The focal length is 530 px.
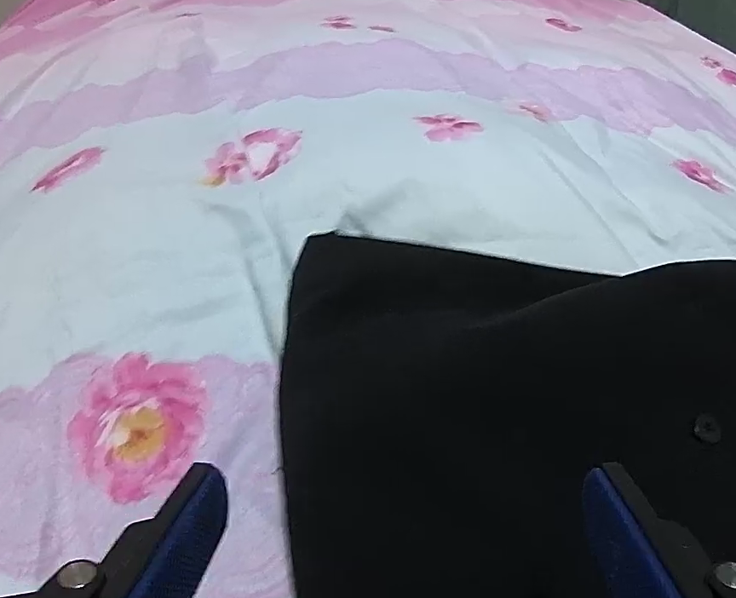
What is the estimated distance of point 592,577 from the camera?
0.477 ft

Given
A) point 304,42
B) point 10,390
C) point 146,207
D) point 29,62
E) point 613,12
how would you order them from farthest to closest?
point 613,12
point 29,62
point 304,42
point 146,207
point 10,390

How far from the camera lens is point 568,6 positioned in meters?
0.852

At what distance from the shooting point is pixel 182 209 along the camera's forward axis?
12.87 inches

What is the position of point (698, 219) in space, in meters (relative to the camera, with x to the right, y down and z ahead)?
(0.245, -0.064, 0.335)

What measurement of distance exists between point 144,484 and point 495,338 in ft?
0.545

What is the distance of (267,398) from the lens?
24.4 cm

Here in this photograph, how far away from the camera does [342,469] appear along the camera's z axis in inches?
7.07

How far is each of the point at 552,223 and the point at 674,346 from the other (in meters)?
0.127

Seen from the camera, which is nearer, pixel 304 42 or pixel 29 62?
pixel 304 42

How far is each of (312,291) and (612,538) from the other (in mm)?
180

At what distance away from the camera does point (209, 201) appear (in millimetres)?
332

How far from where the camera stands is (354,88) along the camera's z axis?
0.443m

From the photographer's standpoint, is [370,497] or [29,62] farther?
[29,62]

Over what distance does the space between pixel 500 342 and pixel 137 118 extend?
0.388 meters

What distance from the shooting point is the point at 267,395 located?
24.5cm

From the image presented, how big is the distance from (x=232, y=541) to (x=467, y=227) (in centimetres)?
21.5

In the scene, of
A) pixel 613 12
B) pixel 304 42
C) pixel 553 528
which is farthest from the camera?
pixel 613 12

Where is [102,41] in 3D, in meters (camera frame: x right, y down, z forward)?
(-0.378, -0.365, 0.609)

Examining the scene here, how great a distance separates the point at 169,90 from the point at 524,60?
397 mm

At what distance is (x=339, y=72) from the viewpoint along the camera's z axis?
467 mm

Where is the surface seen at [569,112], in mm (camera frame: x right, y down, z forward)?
(194, -187, 467)
